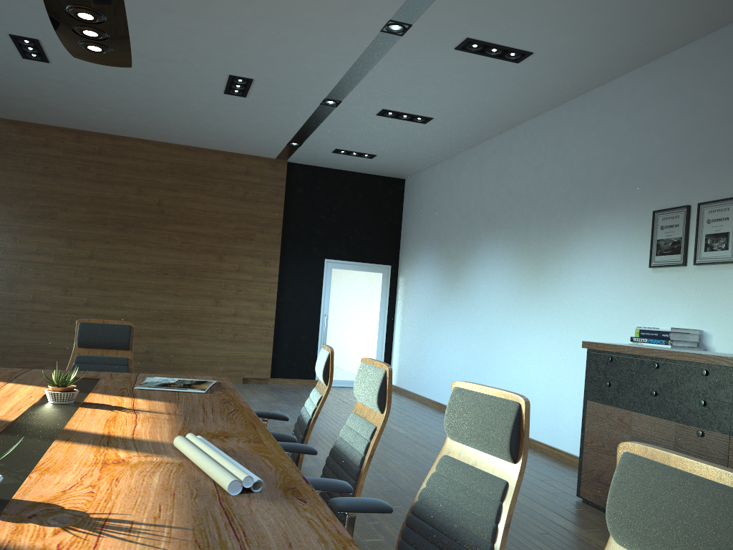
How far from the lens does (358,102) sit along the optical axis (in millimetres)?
7286

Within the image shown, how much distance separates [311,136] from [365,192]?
90.0 inches

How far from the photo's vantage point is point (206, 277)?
398 inches

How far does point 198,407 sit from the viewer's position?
3.14 meters

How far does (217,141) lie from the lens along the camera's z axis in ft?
31.4

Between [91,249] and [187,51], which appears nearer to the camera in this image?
[187,51]

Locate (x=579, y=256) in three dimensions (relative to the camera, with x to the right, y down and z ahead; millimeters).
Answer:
(2126, -482, 6330)

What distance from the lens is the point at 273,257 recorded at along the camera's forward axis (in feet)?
34.2

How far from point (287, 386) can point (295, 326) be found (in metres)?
1.00

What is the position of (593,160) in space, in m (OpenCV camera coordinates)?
(2.23, -1.41, 6.23)

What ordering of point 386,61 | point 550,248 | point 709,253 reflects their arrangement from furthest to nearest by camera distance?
1. point 550,248
2. point 386,61
3. point 709,253

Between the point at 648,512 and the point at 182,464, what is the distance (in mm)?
1428

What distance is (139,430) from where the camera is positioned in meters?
2.51

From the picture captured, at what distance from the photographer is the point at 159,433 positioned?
247cm

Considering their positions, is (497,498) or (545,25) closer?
(497,498)

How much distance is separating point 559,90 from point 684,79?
143 cm

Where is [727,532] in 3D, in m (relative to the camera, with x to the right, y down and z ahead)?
(0.57, 0.36, 1.00)

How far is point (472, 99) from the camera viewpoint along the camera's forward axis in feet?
22.6

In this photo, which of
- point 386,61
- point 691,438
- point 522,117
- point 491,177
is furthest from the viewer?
point 491,177

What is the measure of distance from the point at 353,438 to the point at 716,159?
150 inches

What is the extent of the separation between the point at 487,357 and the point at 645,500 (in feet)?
22.5

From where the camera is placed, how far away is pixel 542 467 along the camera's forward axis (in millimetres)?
5960

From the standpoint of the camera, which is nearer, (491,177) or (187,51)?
(187,51)
